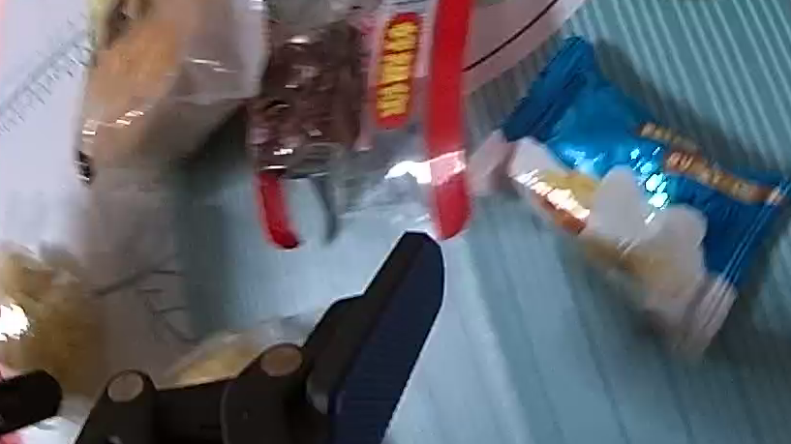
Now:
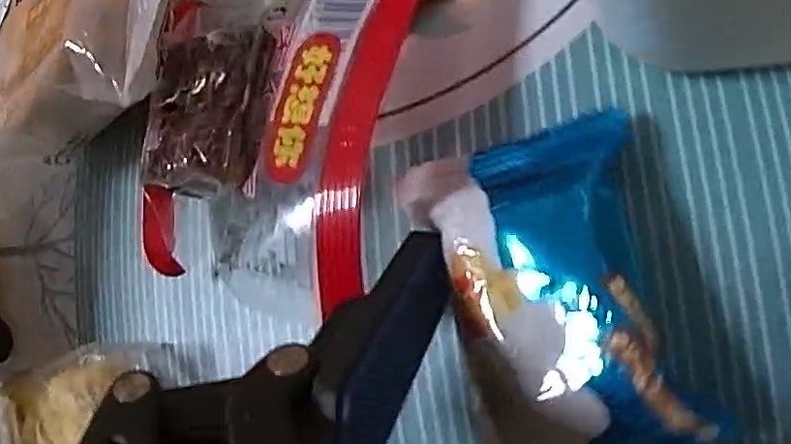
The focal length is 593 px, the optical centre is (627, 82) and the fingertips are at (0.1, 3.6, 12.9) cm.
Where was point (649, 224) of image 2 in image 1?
[682, 113]
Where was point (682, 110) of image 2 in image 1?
[689, 24]
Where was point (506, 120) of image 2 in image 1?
[555, 58]
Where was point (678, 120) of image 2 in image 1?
[688, 32]
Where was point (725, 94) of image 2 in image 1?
[720, 6]
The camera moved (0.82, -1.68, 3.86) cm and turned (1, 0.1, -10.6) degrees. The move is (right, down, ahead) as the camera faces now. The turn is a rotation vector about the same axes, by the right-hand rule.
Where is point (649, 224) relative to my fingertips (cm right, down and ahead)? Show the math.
Match in image 1: (682, 113)
Lens distortion: small
Corrected for the turn = (682, 113) rotated by (-1, -0.1, 10.6) degrees = (673, 133)
Parallax in y = 133 − 224 = -91 px
Pixels from centre = 133 − 82 = 51 px
Depth = (focal length × move down − pixels from centre × move ahead) / parallax = (593 × (-1.68) − 51 × 3.86) / (-91) = (-996.24 − 196.86) / (-91) = -1193.1 / (-91) = 13.1 cm
Right of the camera = (x − centre x) × depth / focal length = (649 − 627) × 13.1 / 593 = 0.5 cm
Down from the camera = (y − centre y) × depth / focal length = (224 − 82) × 13.1 / 593 = 3.1 cm
Offset = (right, down, depth) − fingertips = (0.5, 3.1, 13.1) − (0.1, 3.6, 12.9) = (0.4, -0.5, 0.2) cm
Is that point where the fingertips would close? yes
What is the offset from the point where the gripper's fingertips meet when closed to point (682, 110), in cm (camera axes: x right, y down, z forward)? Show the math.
Match in image 1: (689, 24)
Lens distortion: small
Corrected for the turn = (689, 24) rotated by (-1, -0.1, 10.6) degrees = (697, 47)
Parallax in y = 47 − 110 = -63 px
Pixels from centre = 47 − 82 = -35 px
Depth = (focal length × move down − pixels from centre × move ahead) / parallax = (593 × (-1.68) − (-35) × 3.86) / (-63) = (-996.24 − (-135.1)) / (-63) = -861.14 / (-63) = 13.7 cm
Right of the camera = (x − centre x) × depth / focal length = (682 − 627) × 13.7 / 593 = 1.3 cm
Down from the camera = (y − centre y) × depth / focal length = (110 − 82) × 13.7 / 593 = 0.6 cm
Offset = (right, down, depth) − fingertips = (1.3, 0.6, 13.7) − (0.1, 3.6, 12.9) = (1.2, -3.0, 0.8) cm
Is that point where the fingertips would close? no
